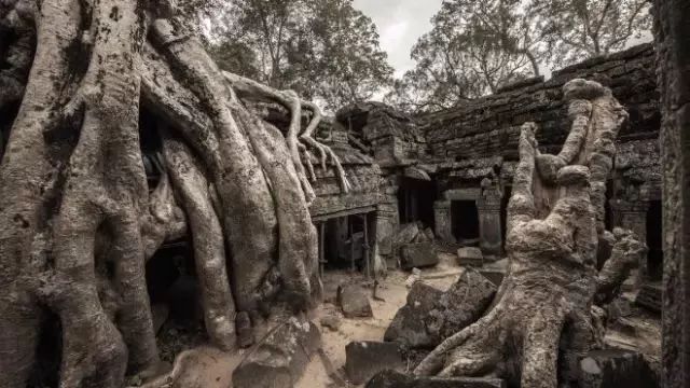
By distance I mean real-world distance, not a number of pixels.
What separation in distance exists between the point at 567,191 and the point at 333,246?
497 centimetres

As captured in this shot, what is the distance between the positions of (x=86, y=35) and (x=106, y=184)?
4.24 feet

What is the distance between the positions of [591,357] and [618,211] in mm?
4698

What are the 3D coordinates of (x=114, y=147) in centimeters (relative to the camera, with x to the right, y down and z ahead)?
(-198, -40, 254)

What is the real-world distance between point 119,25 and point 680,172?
379cm

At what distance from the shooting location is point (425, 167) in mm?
8266

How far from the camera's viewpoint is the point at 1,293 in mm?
2100

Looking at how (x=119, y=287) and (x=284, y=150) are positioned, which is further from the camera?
(x=284, y=150)

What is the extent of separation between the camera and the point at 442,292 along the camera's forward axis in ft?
10.6

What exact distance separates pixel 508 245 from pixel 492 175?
520 cm

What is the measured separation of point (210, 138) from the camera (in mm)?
3205

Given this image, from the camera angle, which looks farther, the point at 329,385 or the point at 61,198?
the point at 329,385

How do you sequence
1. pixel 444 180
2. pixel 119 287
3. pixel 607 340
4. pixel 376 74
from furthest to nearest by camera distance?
pixel 376 74
pixel 444 180
pixel 607 340
pixel 119 287

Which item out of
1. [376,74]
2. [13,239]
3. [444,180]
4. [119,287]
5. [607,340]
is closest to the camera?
[13,239]

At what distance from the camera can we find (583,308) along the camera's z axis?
2.28 m

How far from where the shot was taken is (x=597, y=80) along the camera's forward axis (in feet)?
20.5

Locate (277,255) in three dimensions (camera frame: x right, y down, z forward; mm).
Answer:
(-807, 742, 3539)

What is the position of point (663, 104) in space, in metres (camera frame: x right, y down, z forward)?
(1.24, -0.35, 1.15)

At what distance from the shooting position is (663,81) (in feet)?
3.68

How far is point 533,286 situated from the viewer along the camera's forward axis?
2.35 m

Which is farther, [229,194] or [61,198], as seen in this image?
[229,194]

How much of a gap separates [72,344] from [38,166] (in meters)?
1.37

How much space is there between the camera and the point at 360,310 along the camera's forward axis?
414 centimetres
